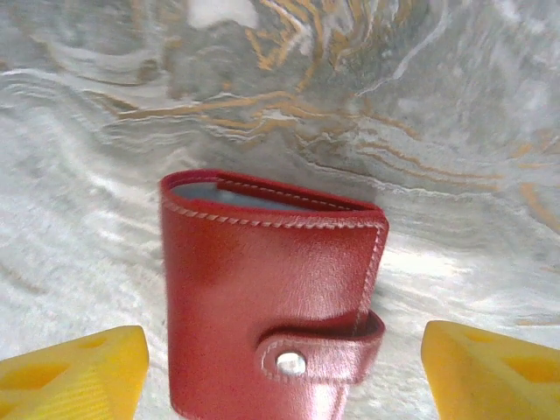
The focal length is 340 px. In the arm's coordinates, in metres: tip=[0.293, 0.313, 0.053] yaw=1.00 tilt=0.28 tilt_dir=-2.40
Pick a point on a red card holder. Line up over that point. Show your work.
Red card holder: at (275, 330)
Going straight down, the gripper lands at: (296, 308)
Offset right in the picture ≈ -0.007 m
Offset up in the picture ≈ -0.009 m
Picture right, in the arm's axes = (cos(yaw), sin(yaw)) = (cos(1.00), sin(1.00)) = (0.540, 0.841)
Picture up, in the arm's axes = (-sin(yaw), cos(yaw)) = (-0.841, 0.540)
Move = offset right × picture right + offset up × picture up = -0.007 × (0.540, 0.841) + (-0.009) × (-0.841, 0.540) = (0.004, -0.011) m
New position = tip + move = (0.293, 0.313) + (0.004, -0.011) = (0.297, 0.302) m
Length of the move = √(0.004² + (-0.011)²) = 0.012 m
Lined up to begin with (within 0.02 m)? 0.012 < 0.02, so yes
